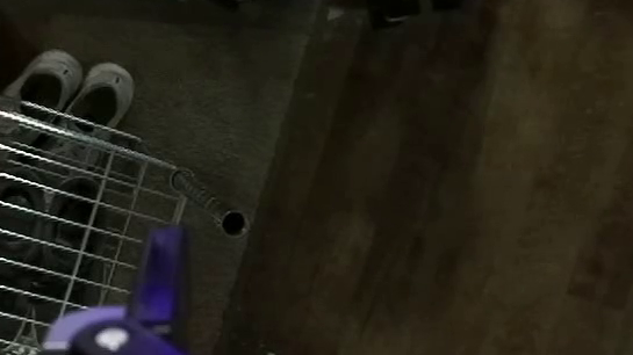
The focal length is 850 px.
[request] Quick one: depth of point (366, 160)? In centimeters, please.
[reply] 175.1 centimeters
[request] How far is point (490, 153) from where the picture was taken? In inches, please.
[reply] 72.3 inches
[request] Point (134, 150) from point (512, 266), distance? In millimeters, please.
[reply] 869 millimeters
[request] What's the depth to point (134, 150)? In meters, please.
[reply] 1.582 meters
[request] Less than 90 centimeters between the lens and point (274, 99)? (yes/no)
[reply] no
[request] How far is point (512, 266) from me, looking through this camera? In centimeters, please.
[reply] 189.8 centimeters
